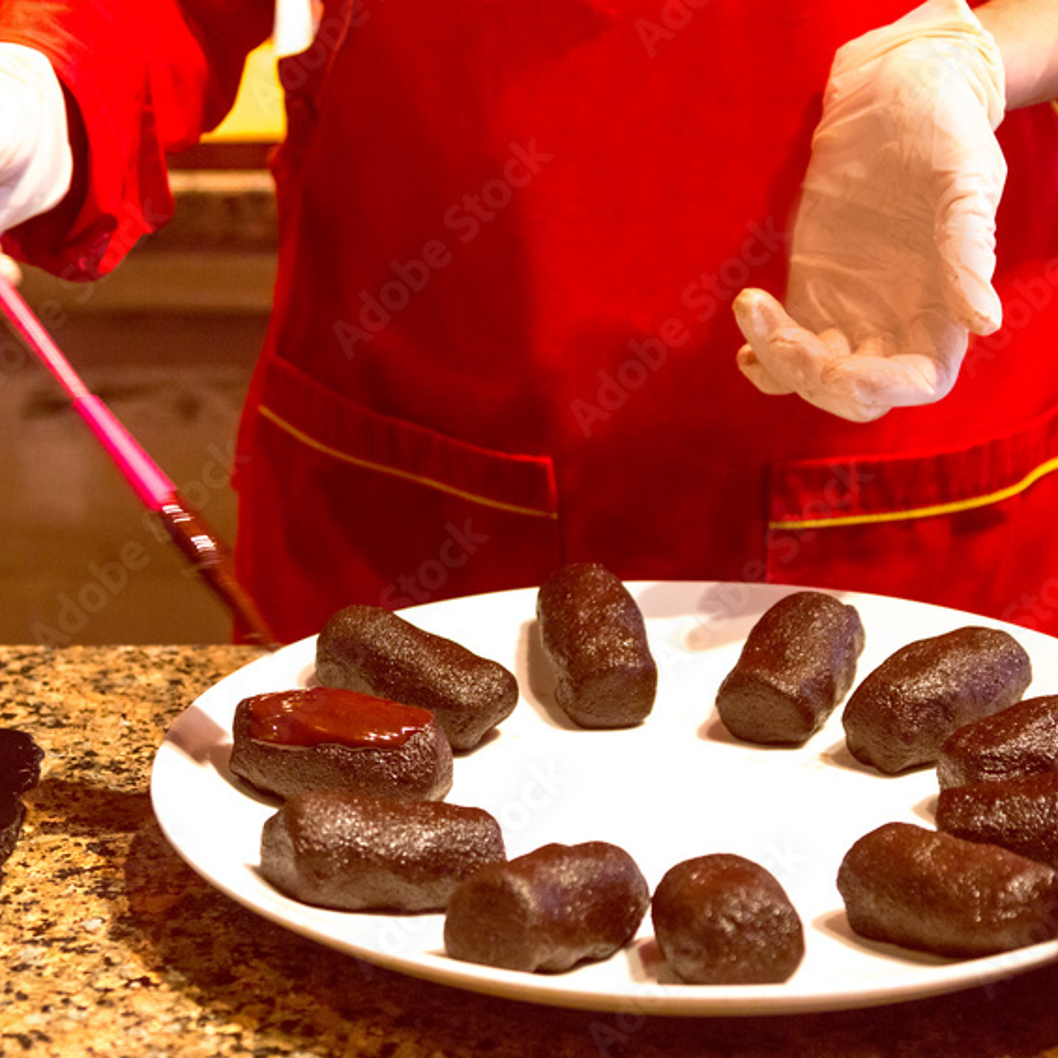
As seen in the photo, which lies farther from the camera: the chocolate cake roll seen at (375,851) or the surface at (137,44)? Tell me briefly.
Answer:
The surface at (137,44), by depth.
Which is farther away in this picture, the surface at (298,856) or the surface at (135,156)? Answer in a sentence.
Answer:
The surface at (135,156) lies farther out.
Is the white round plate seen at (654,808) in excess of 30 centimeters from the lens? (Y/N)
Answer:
Y
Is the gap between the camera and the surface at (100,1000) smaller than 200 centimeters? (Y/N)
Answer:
Y
